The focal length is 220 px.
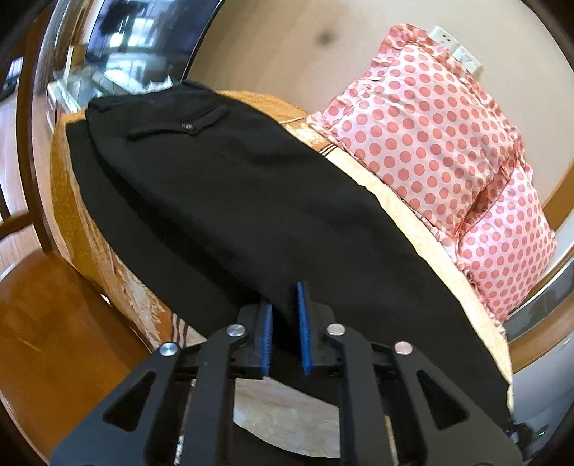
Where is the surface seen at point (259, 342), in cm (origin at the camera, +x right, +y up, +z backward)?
(-1.0, -3.9, -7.3)

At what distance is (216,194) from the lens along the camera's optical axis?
0.14 meters

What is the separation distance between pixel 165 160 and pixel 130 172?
1.17 inches

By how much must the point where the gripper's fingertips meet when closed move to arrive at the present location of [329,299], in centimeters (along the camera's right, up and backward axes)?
(2.8, -0.8, -0.8)

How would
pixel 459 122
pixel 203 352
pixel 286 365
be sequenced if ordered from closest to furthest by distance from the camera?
pixel 203 352 → pixel 286 365 → pixel 459 122

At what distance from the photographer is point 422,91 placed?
1.231ft

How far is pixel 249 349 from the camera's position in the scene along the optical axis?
0.07 m

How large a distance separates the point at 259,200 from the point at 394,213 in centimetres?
32.0

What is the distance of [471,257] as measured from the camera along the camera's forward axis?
0.45 m

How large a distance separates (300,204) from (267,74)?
650 millimetres

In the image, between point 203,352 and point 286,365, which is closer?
point 203,352

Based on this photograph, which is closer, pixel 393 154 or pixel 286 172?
pixel 286 172

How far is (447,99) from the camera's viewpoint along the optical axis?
14.07 inches

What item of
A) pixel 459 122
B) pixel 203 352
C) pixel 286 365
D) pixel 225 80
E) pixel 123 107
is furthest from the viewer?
pixel 225 80

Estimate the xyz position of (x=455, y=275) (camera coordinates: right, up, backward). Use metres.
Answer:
(0.395, -0.095, -0.397)

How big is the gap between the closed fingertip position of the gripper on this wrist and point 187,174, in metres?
0.10

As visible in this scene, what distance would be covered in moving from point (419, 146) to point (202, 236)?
20.32 inches

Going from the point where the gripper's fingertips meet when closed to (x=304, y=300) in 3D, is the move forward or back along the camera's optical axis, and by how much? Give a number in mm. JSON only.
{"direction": "back", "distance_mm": 34}

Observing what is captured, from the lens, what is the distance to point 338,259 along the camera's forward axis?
6.45 inches

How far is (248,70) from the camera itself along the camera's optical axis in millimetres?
590

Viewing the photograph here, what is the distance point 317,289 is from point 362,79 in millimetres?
612

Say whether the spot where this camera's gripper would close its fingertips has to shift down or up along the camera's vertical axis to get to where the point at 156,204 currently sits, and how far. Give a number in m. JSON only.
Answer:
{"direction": "up", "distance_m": 0.053}

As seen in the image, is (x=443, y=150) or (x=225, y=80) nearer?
(x=443, y=150)

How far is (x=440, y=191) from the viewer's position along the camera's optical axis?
43.5 cm

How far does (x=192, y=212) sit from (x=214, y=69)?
2.678ft

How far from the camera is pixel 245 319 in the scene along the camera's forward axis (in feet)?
0.28

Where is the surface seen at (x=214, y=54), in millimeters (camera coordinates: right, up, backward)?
(-272, 678, -584)
